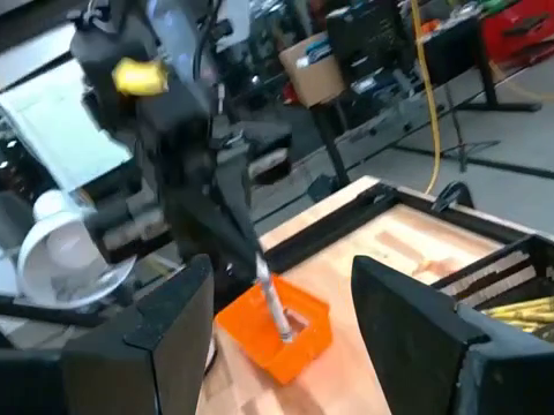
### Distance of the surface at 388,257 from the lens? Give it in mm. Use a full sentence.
The distance from the camera to the surface at 388,257 is 604 mm.

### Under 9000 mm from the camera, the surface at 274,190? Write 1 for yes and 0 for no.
1

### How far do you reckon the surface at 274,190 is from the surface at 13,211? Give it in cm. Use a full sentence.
The estimated distance from the surface at 13,211 to the surface at 274,190 is 214.6 cm.

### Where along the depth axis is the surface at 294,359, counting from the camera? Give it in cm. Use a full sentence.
The distance from the camera to the surface at 294,359 is 46.4 cm.

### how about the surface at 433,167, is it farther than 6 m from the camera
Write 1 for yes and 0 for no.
0

